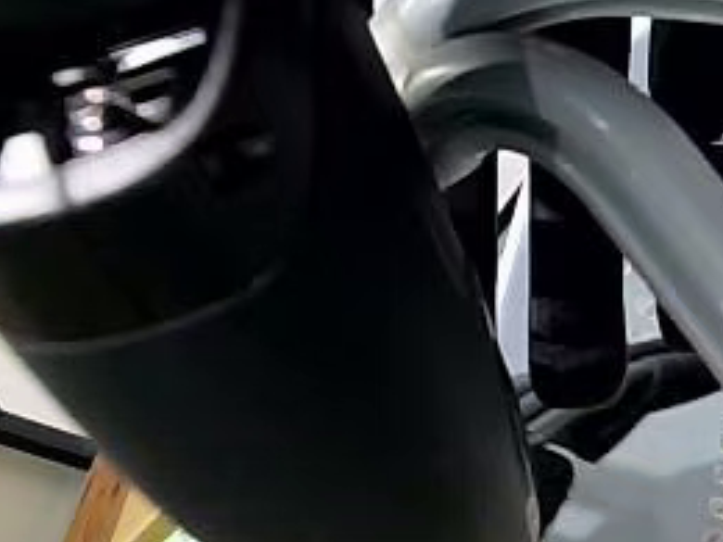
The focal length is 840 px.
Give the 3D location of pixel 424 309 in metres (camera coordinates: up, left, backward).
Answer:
(-0.003, -0.005, -0.068)

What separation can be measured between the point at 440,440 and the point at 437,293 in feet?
0.046

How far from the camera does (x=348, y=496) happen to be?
7.5 cm

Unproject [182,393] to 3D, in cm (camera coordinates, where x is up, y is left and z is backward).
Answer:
(-0.9, 1.3, -6.6)

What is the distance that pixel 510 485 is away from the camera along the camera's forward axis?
0.083 meters

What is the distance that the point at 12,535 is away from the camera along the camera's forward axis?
1237 mm

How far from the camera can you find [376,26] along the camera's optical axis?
0.276 feet

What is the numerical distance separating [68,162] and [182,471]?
28 millimetres

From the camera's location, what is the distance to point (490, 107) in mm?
81

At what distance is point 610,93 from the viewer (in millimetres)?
80

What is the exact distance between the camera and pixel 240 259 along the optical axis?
0.193 feet

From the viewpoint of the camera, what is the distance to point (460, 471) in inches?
3.03

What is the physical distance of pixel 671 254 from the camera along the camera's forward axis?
0.263 feet

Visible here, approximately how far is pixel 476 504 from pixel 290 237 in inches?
1.43

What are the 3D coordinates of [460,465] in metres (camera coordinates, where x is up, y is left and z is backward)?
(-0.018, -0.009, -0.077)
